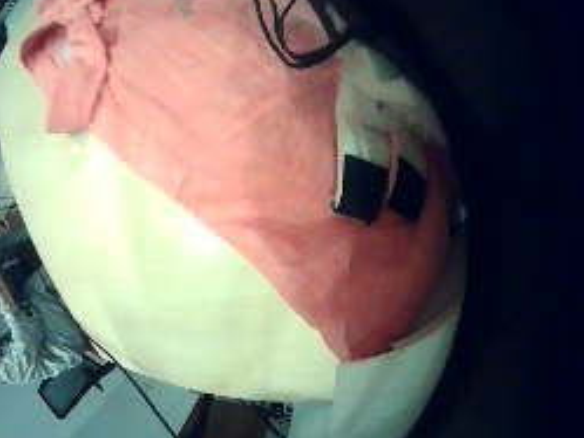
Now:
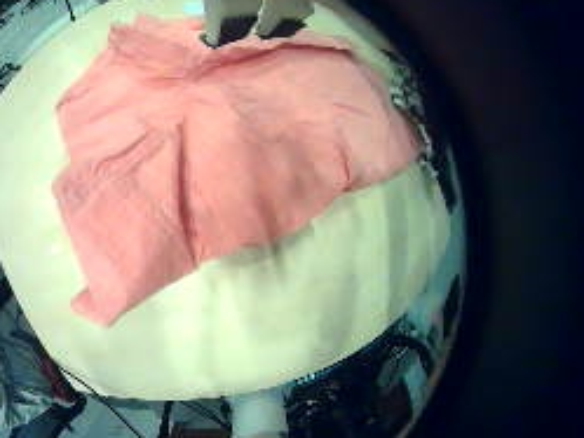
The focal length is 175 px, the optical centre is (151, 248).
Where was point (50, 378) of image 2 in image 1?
[80, 334]
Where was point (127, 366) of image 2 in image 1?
[164, 346]
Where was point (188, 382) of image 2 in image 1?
[249, 382]
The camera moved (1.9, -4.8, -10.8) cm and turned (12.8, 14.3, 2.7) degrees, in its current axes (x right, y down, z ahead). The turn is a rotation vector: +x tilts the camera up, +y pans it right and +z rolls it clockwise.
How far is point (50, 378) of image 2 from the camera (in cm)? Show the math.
Match in image 1: (80, 334)
Lens distortion: too large to triangulate
Depth by eye ≈ 84.3 cm
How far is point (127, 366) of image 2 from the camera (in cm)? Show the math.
Match in image 1: (164, 346)
Lens distortion: too large to triangulate
Depth by eye ≈ 27.0 cm
